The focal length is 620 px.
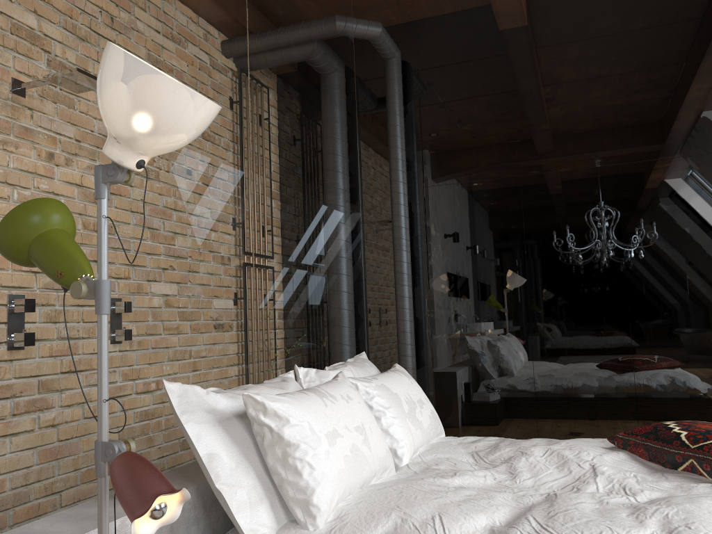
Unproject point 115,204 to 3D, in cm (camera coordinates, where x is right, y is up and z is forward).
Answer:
(-74, 19, 191)

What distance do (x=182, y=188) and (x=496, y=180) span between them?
9.69ft

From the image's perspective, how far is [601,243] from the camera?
434cm

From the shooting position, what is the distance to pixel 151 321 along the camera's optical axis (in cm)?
203

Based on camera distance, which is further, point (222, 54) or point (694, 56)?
point (694, 56)

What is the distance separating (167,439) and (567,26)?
159 inches

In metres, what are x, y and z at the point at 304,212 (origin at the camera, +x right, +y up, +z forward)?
(-0.27, 0.28, 3.21)

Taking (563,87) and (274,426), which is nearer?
(274,426)

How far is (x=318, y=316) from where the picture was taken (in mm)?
3280

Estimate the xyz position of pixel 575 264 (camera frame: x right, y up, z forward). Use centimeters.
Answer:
(156, 2, 439)

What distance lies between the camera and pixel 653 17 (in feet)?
14.2

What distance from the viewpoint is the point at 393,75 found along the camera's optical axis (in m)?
4.72

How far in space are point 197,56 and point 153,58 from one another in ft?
0.93

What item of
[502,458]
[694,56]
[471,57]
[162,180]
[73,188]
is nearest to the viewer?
[73,188]

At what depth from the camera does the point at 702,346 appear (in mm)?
4077

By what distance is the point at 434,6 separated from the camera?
475 centimetres

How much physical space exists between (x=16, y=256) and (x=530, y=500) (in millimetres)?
1612

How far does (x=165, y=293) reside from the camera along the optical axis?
2105 mm

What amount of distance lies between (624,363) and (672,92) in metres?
1.90

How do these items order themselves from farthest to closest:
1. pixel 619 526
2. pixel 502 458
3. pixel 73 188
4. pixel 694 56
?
pixel 694 56 > pixel 502 458 > pixel 73 188 > pixel 619 526

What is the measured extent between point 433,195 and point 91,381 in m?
3.44

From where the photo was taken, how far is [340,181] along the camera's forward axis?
3.73m

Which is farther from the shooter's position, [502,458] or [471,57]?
[471,57]
